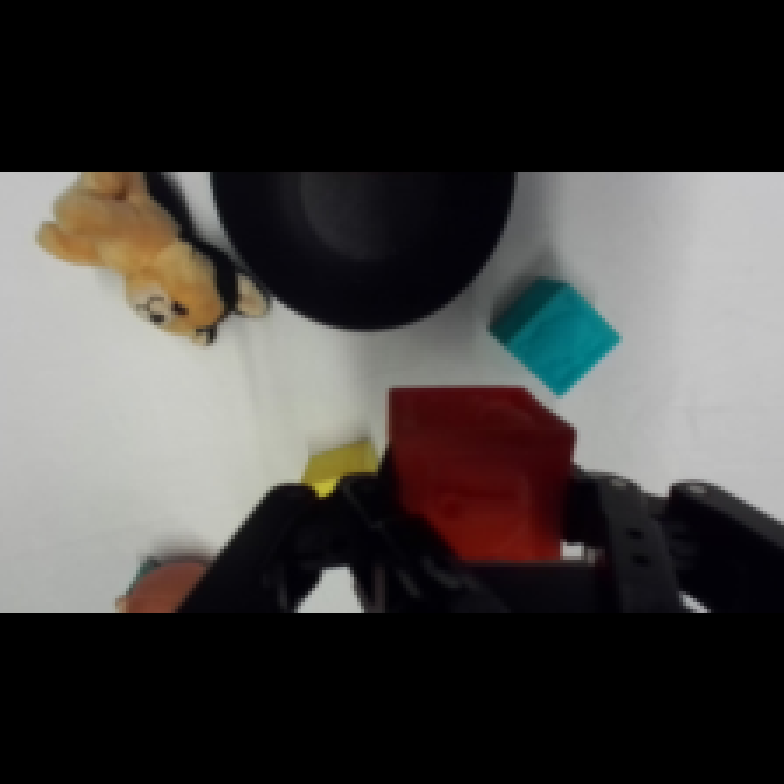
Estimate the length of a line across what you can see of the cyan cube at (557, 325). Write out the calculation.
Physical size ≈ 5.3 cm
Endpoints: (523, 360), (582, 301)
Apparent size = sqrt((582 - 523)^2 + (360 - 301)^2) = 83 px
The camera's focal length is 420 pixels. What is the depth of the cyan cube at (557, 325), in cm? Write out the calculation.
Distance from the camera = focal length * physical size / apparent size = 420 * 5.3 / 83 = 26.8 cm
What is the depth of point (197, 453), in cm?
37.3
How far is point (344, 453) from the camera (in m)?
0.356
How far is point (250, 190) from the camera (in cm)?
27.1
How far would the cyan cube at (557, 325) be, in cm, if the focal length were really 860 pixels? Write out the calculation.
Distance from the camera = focal length * physical size / apparent size = 860 * 5.3 / 83 = 54.9 cm
